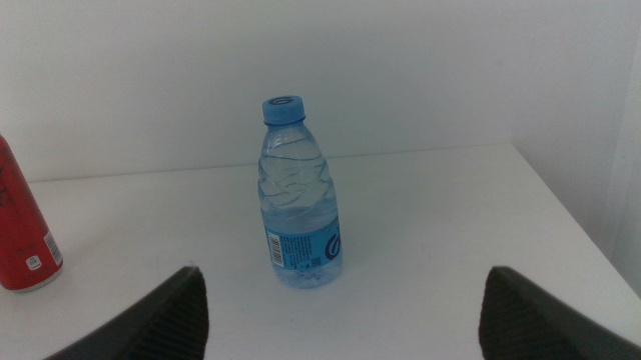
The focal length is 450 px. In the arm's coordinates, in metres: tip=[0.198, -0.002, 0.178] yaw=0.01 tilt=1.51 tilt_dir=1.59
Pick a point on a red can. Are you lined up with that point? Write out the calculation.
Red can: at (30, 253)
Where the gripper would land, going straight down: below the picture
Offset right in the picture ≈ -0.298 m
Offset up in the picture ≈ 0.265 m
Picture right, in the arm's axes = (cos(yaw), sin(yaw)) = (cos(0.01), sin(0.01)) = (1.000, 0.010)
Picture up, in the arm's axes = (-sin(yaw), cos(yaw)) = (-0.010, 1.000)
Move = offset right * picture right + offset up * picture up = -0.298 * (1.000, 0.010) + 0.265 * (-0.010, 1.000) = (-0.301, 0.262) m
New position = tip + move = (0.198, -0.002) + (-0.301, 0.262) = (-0.103, 0.260) m
Length of the move = sqrt((-0.301)^2 + 0.262^2) = 0.399 m
Lined up (within 0.02 m)? 0.399 >= 0.02, so no
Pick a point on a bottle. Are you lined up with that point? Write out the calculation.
Bottle: at (298, 210)
Where the gripper would land, going straight down: below the picture
Offset right in the picture ≈ -0.035 m
Offset up in the picture ≈ 0.221 m
Picture right, in the arm's axes = (cos(yaw), sin(yaw)) = (cos(0.01), sin(0.01)) = (1.000, 0.010)
Picture up, in the arm's axes = (-sin(yaw), cos(yaw)) = (-0.010, 1.000)
Move = offset right * picture right + offset up * picture up = -0.035 * (1.000, 0.010) + 0.221 * (-0.010, 1.000) = (-0.037, 0.221) m
New position = tip + move = (0.198, -0.002) + (-0.037, 0.221) = (0.161, 0.219) m
Length of the move = sqrt((-0.037)^2 + 0.221^2) = 0.224 m
Lined up (within 0.02 m)? 0.224 >= 0.02, so no
